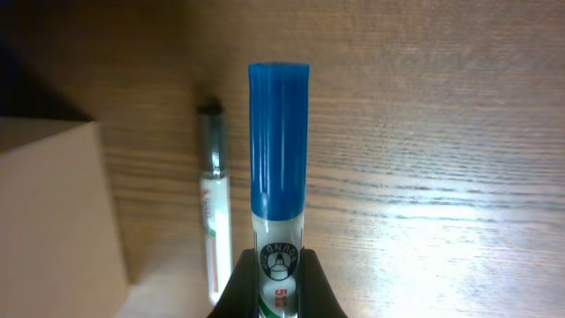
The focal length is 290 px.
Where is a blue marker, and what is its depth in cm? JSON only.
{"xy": [277, 79], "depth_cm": 6.5}
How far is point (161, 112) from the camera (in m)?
0.162
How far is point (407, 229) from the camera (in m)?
0.175
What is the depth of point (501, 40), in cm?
13.2
